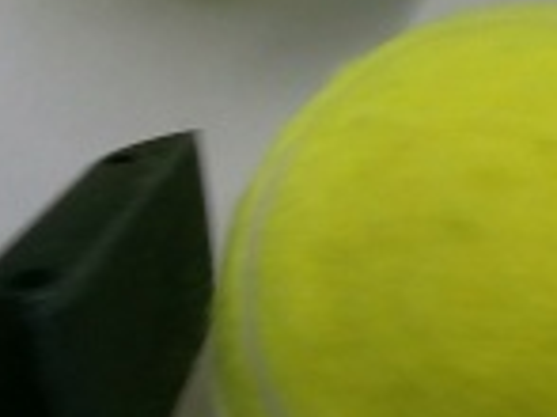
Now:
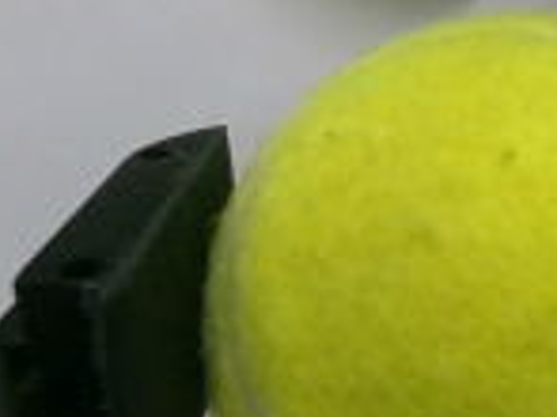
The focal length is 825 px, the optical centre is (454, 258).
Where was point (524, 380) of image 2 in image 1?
moved
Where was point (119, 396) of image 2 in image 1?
on the gripper
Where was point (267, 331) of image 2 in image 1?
moved
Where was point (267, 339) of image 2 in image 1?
moved
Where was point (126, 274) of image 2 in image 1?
on the gripper
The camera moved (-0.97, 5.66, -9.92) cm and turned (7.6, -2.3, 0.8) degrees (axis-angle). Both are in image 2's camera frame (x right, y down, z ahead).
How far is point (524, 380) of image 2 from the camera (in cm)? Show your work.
Match in image 1: it moved, so can't triangulate
Depth by eye: about 7.1 cm
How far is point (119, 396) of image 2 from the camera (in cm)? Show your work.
Match in image 1: it moves with the camera, so can't triangulate
Depth by eye: about 7.8 cm
